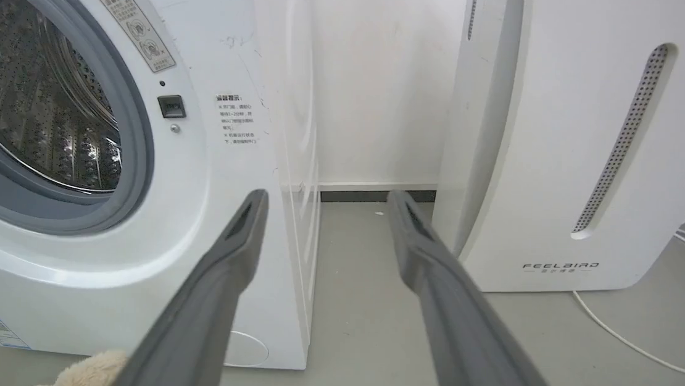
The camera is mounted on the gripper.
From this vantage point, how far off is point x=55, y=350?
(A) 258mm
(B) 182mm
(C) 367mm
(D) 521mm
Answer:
(D)
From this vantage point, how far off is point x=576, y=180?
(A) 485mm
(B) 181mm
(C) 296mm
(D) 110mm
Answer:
(A)
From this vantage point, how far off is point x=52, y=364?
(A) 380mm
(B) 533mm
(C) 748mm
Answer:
(B)
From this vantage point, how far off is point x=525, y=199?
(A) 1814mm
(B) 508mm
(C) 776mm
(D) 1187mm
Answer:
(B)
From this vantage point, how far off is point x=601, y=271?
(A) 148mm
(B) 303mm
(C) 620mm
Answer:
(C)
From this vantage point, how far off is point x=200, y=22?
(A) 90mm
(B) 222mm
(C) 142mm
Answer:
(B)
